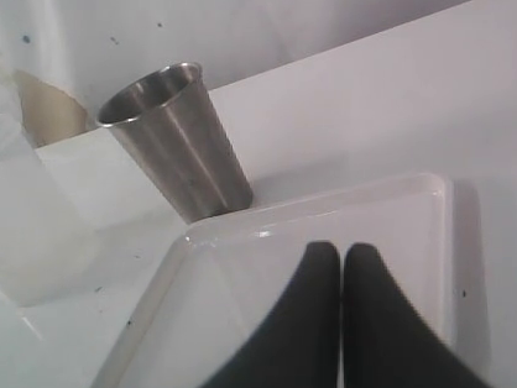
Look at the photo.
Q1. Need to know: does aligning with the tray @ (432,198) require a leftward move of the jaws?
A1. no

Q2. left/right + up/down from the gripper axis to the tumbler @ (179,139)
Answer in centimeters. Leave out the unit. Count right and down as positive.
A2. [-11.3, 8.6]

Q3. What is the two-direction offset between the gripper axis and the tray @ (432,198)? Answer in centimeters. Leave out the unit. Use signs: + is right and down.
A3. [7.1, 11.1]

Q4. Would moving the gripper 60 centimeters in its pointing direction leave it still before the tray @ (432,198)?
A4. no

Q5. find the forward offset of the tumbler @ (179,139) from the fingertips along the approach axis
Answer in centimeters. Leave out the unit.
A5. 33.4

